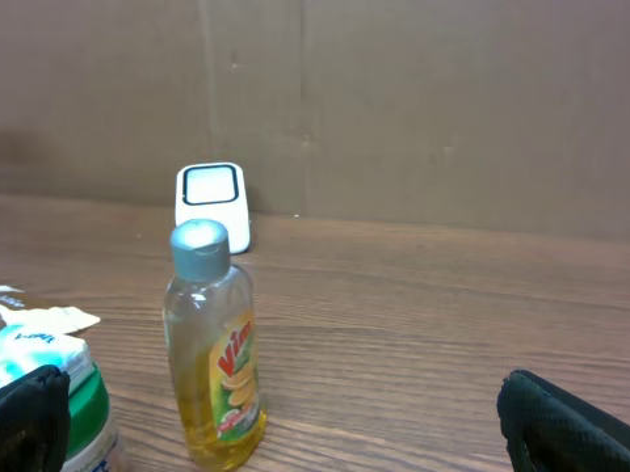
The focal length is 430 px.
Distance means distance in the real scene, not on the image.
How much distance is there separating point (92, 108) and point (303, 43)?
0.363 m

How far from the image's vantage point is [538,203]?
1.882 feet

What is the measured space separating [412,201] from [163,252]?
1.150ft

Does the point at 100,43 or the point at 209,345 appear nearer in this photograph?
the point at 209,345

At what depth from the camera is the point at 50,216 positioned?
67.1 cm

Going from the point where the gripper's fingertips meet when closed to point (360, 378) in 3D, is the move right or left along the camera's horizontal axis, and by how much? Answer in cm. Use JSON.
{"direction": "right", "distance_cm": 4.1}

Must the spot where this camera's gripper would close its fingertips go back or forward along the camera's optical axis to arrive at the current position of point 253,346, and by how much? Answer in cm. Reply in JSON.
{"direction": "forward", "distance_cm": 16.8}

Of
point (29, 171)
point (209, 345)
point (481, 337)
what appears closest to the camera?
point (209, 345)

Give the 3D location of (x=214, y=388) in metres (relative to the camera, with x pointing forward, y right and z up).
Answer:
(0.248, -0.059, -0.090)

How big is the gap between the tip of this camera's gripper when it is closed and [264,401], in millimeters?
254

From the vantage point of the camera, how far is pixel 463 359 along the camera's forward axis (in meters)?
0.369

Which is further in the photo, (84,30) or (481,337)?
(84,30)

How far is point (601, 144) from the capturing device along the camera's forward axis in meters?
0.527

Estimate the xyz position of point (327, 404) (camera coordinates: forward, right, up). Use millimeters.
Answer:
(326, 9, -129)

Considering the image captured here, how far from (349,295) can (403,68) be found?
0.297 metres

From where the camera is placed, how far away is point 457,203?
0.598m

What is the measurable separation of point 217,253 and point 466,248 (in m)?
0.412

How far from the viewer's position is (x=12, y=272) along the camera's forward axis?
1.668 feet

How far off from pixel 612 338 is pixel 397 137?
33.2 centimetres

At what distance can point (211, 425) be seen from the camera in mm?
258

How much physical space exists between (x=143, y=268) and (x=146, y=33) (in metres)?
0.341

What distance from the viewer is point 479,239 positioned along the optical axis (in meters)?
0.579

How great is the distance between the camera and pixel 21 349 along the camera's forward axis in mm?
217

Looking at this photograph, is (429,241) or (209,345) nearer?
(209,345)

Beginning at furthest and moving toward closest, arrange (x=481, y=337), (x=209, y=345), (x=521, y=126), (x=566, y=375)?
(x=521, y=126) > (x=481, y=337) > (x=566, y=375) > (x=209, y=345)

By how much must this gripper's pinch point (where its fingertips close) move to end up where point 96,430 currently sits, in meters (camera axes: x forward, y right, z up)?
(0.135, -0.117, -0.074)

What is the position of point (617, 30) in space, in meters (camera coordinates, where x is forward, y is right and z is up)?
(0.477, 0.332, 0.226)
